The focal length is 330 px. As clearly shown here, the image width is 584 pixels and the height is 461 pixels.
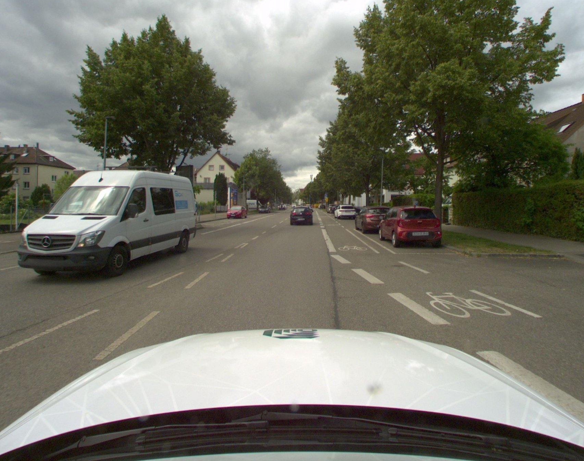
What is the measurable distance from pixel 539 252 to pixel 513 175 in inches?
336

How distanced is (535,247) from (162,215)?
11.6m

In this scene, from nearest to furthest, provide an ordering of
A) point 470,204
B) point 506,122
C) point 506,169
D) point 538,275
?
point 538,275, point 506,122, point 506,169, point 470,204

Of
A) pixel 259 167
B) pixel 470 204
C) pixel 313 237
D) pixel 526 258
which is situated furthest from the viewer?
pixel 259 167

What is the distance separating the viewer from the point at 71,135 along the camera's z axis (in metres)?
18.0

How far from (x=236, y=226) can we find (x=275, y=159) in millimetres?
42208

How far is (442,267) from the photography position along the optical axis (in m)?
8.20

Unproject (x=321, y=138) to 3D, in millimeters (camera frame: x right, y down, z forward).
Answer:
(3083, -9716, 34706)

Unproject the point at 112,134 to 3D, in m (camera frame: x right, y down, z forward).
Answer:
(-10.02, -5.30, 17.98)

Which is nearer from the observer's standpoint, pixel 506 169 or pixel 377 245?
pixel 377 245

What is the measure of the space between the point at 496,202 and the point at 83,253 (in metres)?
17.5

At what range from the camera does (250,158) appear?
5528cm

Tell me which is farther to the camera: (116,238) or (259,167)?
(259,167)

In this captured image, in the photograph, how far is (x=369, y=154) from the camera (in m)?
31.9

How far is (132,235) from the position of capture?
26.4ft

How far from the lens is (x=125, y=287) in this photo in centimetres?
661

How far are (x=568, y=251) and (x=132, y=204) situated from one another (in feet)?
40.7

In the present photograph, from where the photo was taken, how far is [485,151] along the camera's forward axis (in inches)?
671

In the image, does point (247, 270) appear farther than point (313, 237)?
No

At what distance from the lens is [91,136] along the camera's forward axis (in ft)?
59.7

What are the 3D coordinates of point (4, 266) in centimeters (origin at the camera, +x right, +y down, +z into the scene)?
(-757, 93, 870)

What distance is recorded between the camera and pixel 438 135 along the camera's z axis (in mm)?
15513

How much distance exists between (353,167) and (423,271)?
79.7 feet
